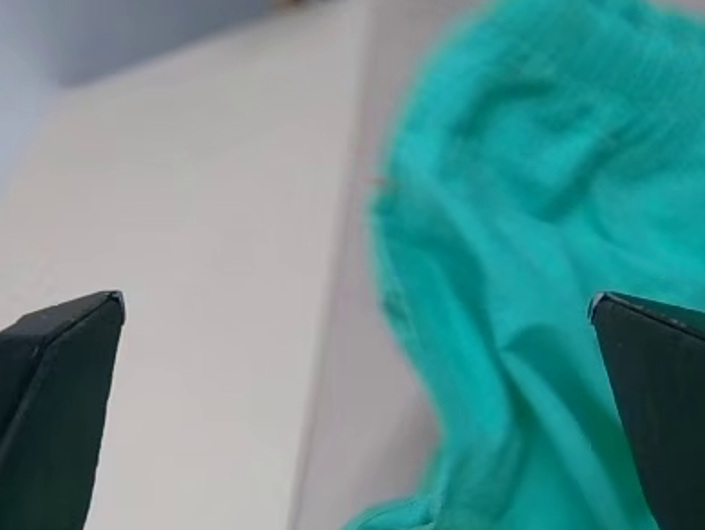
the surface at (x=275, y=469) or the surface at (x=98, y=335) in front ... surface at (x=98, y=335)
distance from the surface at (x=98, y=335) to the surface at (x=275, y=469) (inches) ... 9
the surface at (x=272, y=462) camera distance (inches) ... 12
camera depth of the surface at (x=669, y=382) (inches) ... 3
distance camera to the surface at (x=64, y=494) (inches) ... 3
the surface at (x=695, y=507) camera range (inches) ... 3
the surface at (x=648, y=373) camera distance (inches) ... 4
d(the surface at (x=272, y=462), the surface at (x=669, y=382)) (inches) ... 9
